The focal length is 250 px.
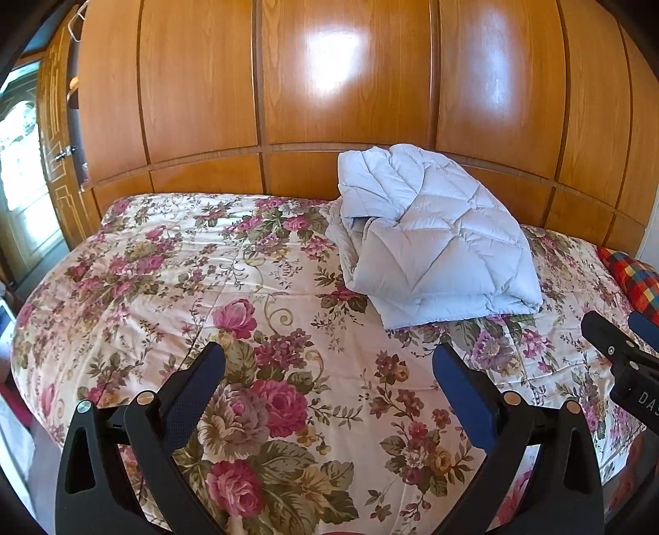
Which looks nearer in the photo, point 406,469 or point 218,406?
point 406,469

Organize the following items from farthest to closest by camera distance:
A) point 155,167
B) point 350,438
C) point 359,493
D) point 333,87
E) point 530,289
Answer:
point 155,167 > point 333,87 > point 530,289 > point 350,438 > point 359,493

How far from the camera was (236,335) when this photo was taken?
0.280 meters

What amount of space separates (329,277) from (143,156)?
2.278ft

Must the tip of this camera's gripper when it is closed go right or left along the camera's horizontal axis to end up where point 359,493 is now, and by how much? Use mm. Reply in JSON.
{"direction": "right", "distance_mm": 23}

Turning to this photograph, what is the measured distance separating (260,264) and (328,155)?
12.49 inches

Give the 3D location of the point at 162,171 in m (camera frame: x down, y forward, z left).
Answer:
(-0.304, 0.581, 0.486)

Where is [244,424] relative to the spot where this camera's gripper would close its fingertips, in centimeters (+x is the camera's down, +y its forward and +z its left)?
(9.9, 6.1, 7.6)

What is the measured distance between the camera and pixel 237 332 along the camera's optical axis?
0.284 meters

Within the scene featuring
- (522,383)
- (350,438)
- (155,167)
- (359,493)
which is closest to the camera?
(359,493)

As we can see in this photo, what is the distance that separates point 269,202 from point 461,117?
0.485 meters

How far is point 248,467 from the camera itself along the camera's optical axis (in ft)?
0.520

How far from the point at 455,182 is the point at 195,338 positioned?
0.431 metres

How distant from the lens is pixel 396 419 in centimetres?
19.7

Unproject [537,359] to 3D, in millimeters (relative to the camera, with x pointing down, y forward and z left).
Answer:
(104, 225, -259)

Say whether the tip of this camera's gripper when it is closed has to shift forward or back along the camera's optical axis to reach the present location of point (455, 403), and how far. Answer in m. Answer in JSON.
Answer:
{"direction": "back", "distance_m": 0.045}

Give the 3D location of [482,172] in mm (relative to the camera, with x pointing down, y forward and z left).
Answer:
(-252, 502, -373)

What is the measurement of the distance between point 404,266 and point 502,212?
0.222m

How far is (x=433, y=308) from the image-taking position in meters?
0.270

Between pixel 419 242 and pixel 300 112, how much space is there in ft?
1.411

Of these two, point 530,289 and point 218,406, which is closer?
point 218,406

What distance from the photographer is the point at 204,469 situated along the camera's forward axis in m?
0.150

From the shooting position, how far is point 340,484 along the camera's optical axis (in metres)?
0.150

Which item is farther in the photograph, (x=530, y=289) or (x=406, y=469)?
(x=530, y=289)

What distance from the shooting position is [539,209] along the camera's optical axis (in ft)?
1.705

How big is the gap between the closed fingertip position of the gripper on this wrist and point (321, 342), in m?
0.152

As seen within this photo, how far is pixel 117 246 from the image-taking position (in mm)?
452
